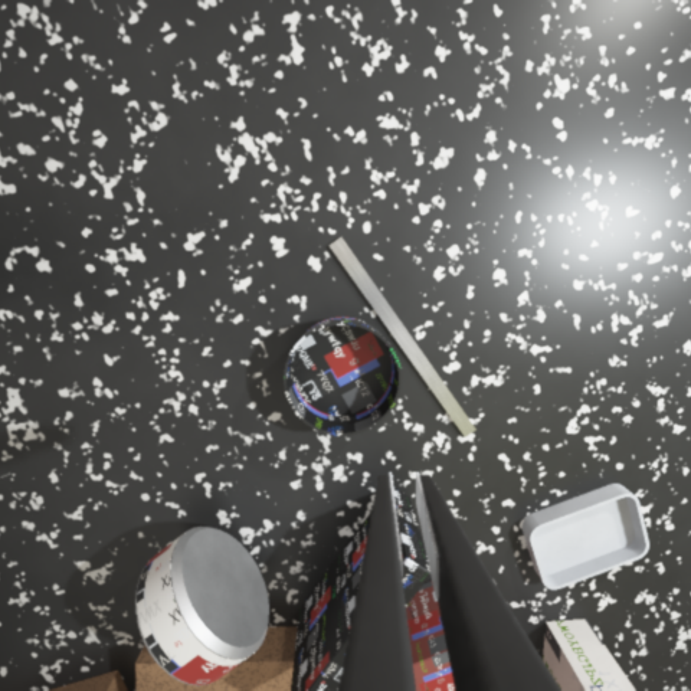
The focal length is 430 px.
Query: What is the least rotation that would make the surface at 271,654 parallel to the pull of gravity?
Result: About 1 degree.
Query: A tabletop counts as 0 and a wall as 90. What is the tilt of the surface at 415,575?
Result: About 2 degrees.
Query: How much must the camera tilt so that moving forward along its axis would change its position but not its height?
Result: About 79 degrees.
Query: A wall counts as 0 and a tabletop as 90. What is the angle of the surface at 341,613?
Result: About 0 degrees.
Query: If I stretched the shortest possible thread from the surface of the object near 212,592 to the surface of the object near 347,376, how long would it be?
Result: About 10 cm.
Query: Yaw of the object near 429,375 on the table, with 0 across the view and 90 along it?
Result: About 54 degrees.
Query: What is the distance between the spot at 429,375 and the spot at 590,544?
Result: About 19 cm.
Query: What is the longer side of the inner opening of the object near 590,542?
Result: About 8 cm.
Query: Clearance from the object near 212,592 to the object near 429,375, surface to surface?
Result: About 18 cm.
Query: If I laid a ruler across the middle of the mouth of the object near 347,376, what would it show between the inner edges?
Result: About 7 cm.
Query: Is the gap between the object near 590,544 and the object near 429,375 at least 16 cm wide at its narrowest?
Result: No.
